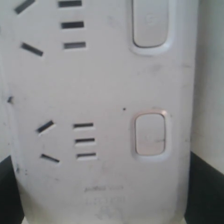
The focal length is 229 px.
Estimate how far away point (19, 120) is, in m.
0.074
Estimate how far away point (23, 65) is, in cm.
6.8
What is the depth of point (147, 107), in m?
0.073
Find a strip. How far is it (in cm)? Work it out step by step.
Pixel: (101, 89)
Edge pixels: (4, 112), (192, 112)
Size in the image = 192 − 4 = 188 px
Real size ≈ 6.0 cm
Distance from the camera = focal length × real size ÷ size in the image = 229 × 6.0 ÷ 188 = 7.3 cm
